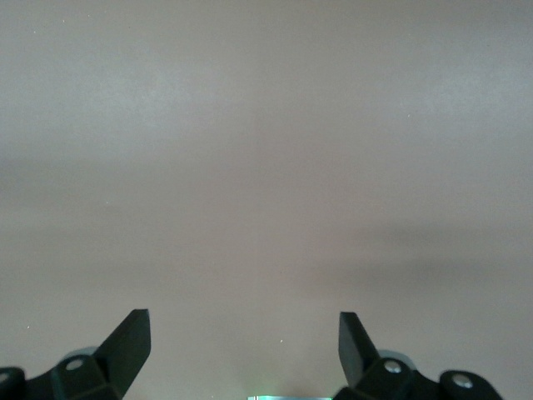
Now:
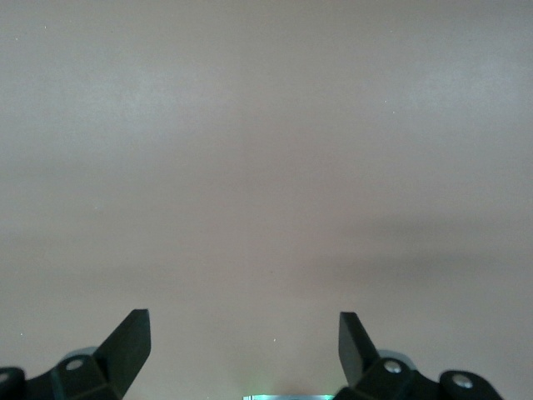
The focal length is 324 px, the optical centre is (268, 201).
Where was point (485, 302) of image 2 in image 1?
[495, 309]
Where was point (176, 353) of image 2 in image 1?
[182, 351]
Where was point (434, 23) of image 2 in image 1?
[452, 27]
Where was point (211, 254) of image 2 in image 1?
[221, 253]
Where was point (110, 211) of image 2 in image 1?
[121, 206]
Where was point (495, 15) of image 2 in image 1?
[515, 20]
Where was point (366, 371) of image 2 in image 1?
on the gripper
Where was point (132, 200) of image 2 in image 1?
[144, 196]
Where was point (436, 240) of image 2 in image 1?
[448, 245]
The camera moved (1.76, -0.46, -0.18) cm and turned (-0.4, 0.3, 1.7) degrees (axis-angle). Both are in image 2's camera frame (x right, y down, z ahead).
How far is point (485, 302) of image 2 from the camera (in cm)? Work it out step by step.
In image 1: (495, 309)
Lens distortion: small
Without the rotation = (495, 309) rotated by (0.4, -0.3, -1.7) degrees = (495, 299)
Shift in x = 495 − 485 = 10 px
Pixels from centre = 495 − 268 = 227 px
Depth = (focal length × move right − pixels from centre × move ahead) ÷ shift = (324 × 1.76 − 227 × (-0.18)) ÷ 10 = (570.24 − (-40.86)) ÷ 10 = 611.1 ÷ 10 = 61.1 cm
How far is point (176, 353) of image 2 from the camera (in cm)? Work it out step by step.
In image 1: (182, 351)
Lens distortion: small
Without the rotation = (182, 351) rotated by (0.4, -0.3, -1.7) degrees = (185, 351)
Shift in x = 185 − 176 = 9 px, too small to triangulate
Depth by eye ≈ 63.4 cm
